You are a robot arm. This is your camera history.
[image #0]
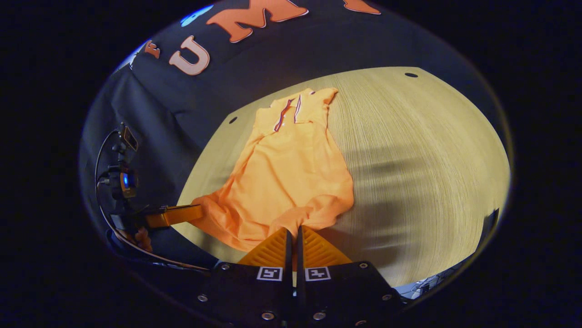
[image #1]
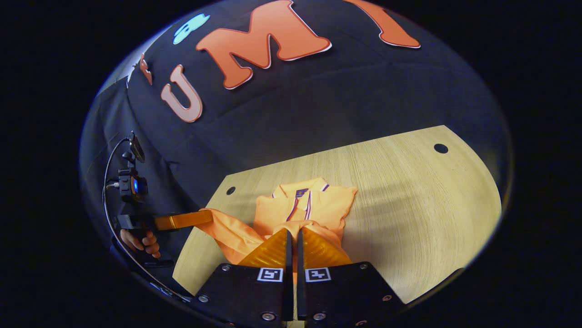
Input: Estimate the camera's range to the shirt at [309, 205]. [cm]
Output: Approx. 33.5cm
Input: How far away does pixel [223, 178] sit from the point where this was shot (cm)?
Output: Approx. 73.6cm
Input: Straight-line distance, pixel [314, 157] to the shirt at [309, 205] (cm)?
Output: Approx. 23.7cm
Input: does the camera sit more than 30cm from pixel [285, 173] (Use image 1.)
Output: Yes
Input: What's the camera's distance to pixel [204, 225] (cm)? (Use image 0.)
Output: Approx. 19.2cm
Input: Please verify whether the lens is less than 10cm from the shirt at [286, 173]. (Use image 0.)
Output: No
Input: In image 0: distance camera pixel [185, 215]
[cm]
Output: Approx. 17.6cm
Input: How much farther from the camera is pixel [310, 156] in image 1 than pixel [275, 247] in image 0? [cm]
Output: 43.7cm
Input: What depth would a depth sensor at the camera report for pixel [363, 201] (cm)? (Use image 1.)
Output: Approx. 27.5cm
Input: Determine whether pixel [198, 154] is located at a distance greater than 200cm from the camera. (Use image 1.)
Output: No
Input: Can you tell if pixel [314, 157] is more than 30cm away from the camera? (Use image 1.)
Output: Yes
